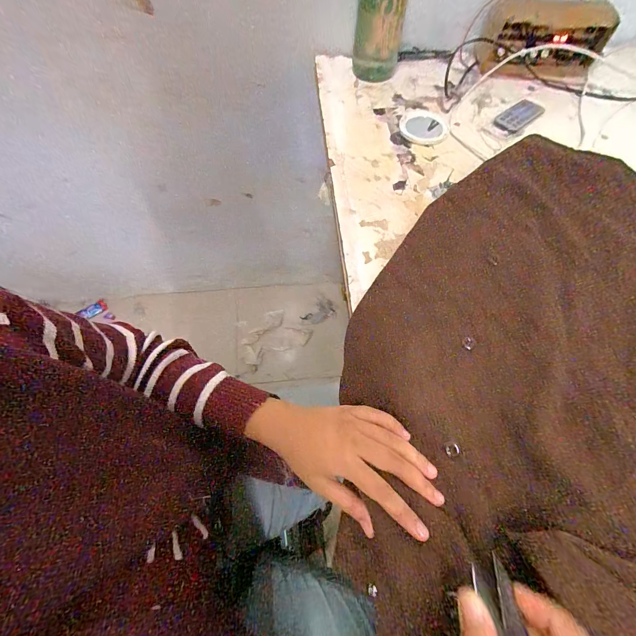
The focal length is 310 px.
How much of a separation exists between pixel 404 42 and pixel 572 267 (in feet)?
1.54

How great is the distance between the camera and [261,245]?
41.81 inches

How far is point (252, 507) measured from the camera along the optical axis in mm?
385

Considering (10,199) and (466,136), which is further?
(10,199)

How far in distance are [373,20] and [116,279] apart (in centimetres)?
107.3

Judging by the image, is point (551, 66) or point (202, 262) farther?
point (202, 262)

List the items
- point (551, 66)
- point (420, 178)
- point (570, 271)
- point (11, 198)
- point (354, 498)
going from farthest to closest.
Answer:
point (11, 198) > point (551, 66) > point (420, 178) > point (570, 271) > point (354, 498)

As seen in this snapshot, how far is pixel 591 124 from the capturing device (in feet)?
1.57

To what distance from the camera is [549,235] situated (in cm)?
34.7

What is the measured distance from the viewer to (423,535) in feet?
0.75

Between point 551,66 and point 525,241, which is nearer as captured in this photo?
point 525,241

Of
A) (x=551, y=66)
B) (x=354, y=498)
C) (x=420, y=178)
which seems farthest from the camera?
(x=551, y=66)

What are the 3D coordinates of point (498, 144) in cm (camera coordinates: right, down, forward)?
(27.3, -26.2, 46.9)

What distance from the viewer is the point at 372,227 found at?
1.302 feet

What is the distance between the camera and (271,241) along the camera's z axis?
1.05 metres

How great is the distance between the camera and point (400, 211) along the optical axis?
40.5 cm

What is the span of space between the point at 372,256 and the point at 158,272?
0.98 meters

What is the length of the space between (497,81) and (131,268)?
3.722 ft

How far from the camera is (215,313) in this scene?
113.8cm

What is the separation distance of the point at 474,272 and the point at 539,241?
0.08m

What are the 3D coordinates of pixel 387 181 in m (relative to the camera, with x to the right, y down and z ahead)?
(0.095, -0.188, 0.427)

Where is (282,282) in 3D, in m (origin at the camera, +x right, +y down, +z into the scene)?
(-0.135, -0.133, 1.175)

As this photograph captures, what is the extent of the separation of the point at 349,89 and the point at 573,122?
0.35 m
